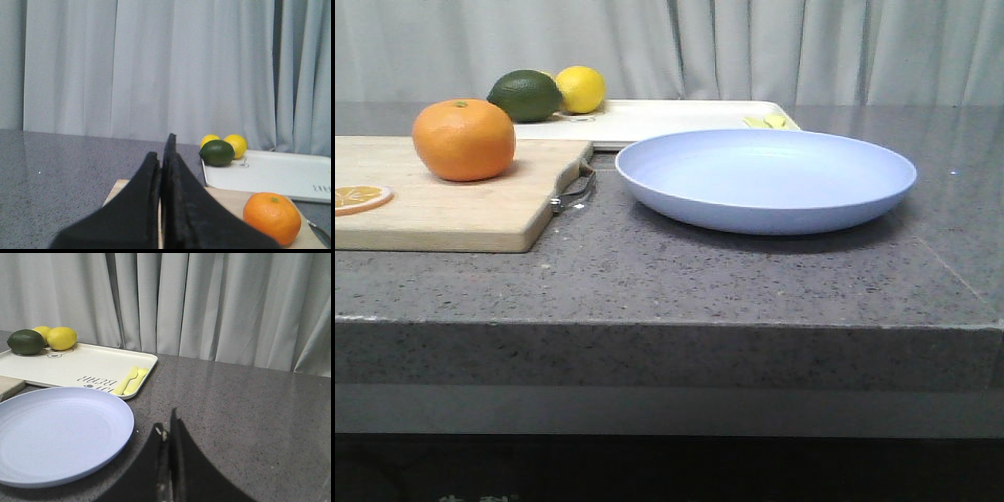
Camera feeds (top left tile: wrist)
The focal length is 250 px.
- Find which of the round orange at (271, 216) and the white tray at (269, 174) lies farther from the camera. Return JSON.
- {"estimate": "white tray"}
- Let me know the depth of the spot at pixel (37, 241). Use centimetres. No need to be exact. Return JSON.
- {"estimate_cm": 35}
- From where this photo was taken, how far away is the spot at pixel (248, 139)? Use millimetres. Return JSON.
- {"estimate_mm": 820}
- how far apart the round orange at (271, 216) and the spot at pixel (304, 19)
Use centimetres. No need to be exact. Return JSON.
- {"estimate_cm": 63}
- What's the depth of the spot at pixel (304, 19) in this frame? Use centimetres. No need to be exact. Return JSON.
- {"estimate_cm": 74}
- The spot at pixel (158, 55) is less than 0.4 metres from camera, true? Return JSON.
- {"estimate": false}
